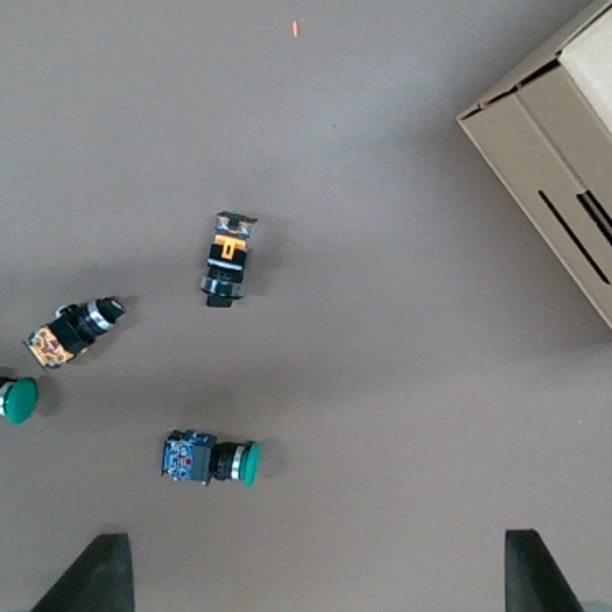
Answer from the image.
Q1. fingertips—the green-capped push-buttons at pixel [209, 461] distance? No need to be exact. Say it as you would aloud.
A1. forty centimetres

